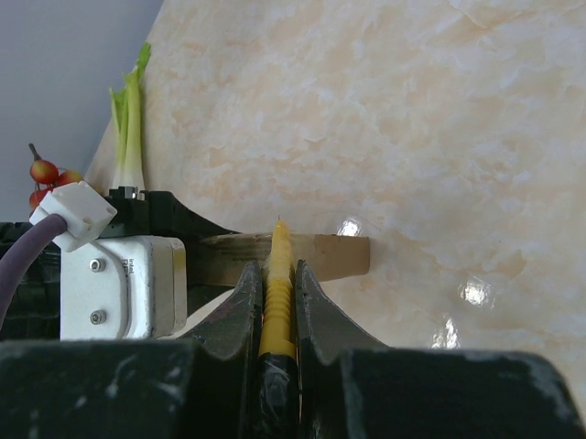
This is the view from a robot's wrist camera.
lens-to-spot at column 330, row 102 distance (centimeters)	38
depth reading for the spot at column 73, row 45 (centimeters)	62
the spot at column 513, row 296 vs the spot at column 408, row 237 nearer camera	spot at column 513, row 296
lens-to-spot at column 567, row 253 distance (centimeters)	24
